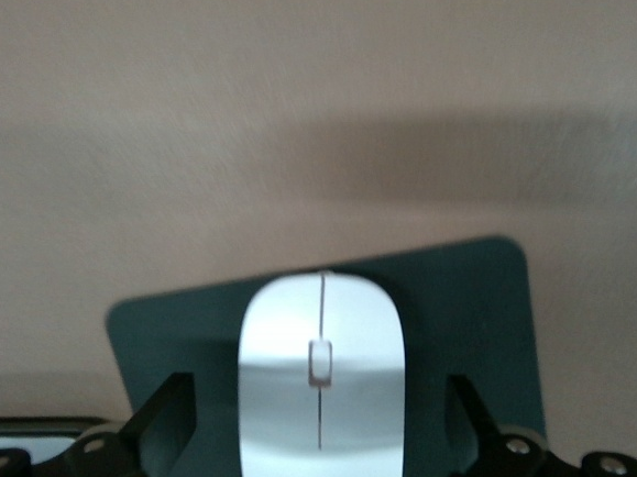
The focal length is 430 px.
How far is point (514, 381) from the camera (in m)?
0.167
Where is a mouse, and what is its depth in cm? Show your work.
Pixel: (322, 341)
Edges: (238, 383), (404, 383)
Span in the image = 404 − 238 = 166 px
True span ≈ 5.8 cm
Depth = focal length × true span ÷ span in the image = 430 × 5.8 ÷ 166 = 15.0 cm
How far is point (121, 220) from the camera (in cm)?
16.4
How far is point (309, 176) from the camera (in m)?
0.156
